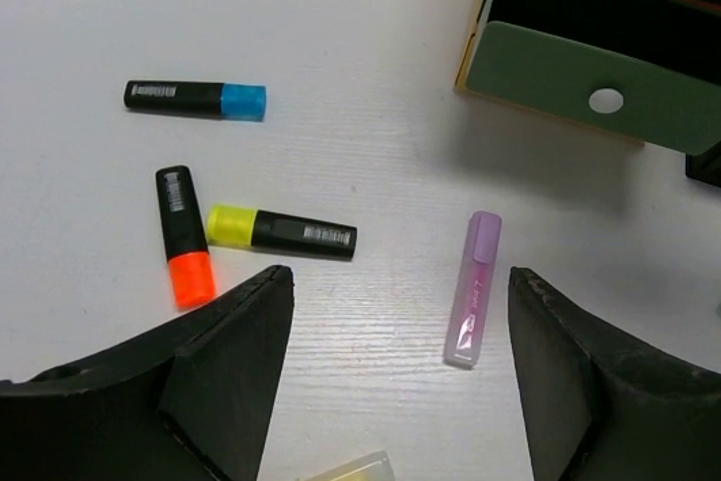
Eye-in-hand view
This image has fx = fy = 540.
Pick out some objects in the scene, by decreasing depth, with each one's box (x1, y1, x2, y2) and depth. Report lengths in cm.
black and blue highlighter: [124, 80, 266, 121], 41.6 cm
black and yellow highlighter: [206, 205, 357, 260], 37.3 cm
purple highlighter: [444, 212, 502, 368], 37.2 cm
black and orange highlighter: [156, 166, 216, 308], 35.5 cm

